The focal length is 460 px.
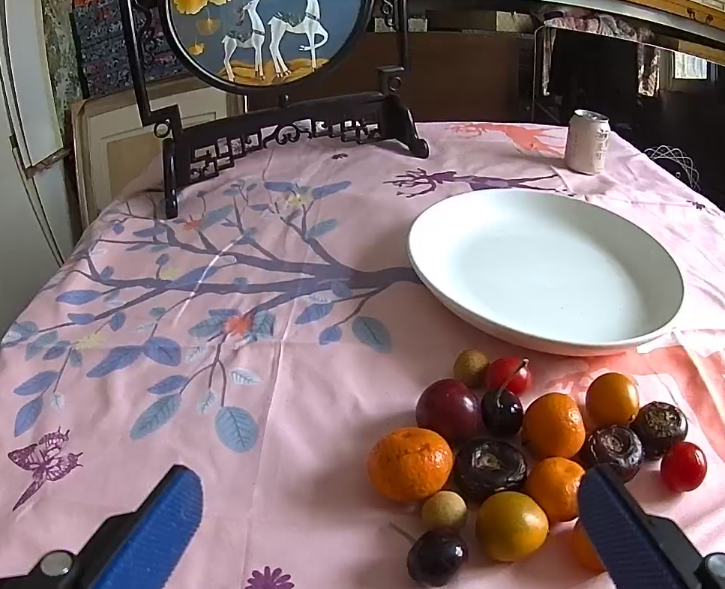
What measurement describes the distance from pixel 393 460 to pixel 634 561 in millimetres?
163

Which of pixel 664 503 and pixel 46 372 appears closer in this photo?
pixel 664 503

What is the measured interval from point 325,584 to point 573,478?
0.461ft

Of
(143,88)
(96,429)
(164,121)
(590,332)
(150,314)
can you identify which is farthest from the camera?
(164,121)

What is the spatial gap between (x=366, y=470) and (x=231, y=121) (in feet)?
1.738

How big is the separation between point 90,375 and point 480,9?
4.767 feet

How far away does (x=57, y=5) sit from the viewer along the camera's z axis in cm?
111.2

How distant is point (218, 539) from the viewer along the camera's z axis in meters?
0.219

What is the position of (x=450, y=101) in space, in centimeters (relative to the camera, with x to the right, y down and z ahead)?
(25.0, -57.4, 126.2)

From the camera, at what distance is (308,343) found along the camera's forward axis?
34.7 cm

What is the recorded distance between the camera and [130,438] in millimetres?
279

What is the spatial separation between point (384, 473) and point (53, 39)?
68.86 inches

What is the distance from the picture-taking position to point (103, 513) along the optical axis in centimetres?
22.9

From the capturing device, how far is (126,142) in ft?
4.293

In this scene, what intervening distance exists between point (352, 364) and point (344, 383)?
0.76 inches

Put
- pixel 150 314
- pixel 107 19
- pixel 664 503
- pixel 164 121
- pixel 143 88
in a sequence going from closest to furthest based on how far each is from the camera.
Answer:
1. pixel 664 503
2. pixel 150 314
3. pixel 143 88
4. pixel 164 121
5. pixel 107 19

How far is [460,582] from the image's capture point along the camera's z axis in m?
0.192

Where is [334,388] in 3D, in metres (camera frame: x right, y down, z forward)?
(-0.020, 0.064, 0.311)

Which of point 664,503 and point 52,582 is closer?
point 52,582

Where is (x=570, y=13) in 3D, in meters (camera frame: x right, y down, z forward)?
(0.641, -0.922, 1.169)

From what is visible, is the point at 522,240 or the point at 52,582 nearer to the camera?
the point at 52,582

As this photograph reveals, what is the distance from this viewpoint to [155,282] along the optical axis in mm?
443

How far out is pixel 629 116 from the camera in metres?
1.167
